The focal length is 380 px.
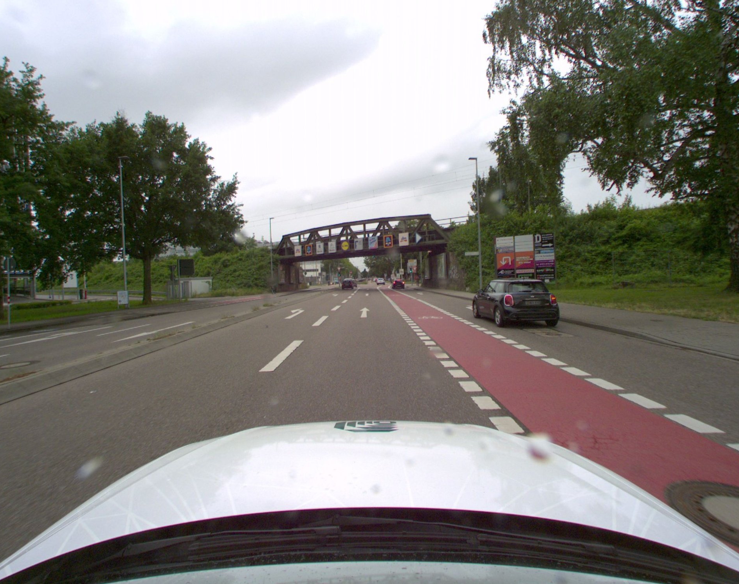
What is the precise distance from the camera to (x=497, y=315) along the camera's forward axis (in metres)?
11.2

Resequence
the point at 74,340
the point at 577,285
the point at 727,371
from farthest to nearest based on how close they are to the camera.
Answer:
the point at 577,285
the point at 74,340
the point at 727,371

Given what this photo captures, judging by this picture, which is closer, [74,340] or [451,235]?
[74,340]

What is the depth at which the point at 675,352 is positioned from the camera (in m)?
7.31

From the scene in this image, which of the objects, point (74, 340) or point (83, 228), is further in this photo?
point (83, 228)

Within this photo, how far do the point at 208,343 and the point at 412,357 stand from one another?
17.1ft

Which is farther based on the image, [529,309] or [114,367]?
[529,309]

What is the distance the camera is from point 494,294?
465 inches

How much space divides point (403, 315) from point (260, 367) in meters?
9.05

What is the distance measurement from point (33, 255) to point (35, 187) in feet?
21.1

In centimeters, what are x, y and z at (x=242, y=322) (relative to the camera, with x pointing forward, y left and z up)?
(1377, 466, -110)

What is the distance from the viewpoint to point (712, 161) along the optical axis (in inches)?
597

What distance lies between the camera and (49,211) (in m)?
24.4

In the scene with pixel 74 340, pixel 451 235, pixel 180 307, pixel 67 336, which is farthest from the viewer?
pixel 451 235

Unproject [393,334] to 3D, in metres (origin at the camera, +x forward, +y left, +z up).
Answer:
(10.23, -0.63, -1.11)

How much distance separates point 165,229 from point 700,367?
32.8 metres

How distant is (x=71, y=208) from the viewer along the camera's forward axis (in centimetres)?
2740

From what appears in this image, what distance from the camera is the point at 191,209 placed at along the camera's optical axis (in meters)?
30.0

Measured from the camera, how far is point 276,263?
54131 millimetres

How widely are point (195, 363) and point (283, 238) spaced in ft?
168

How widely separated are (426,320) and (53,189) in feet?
88.9

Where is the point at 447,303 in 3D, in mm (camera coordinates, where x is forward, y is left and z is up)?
(21437, -4363, -594)

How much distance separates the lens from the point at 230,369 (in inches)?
259
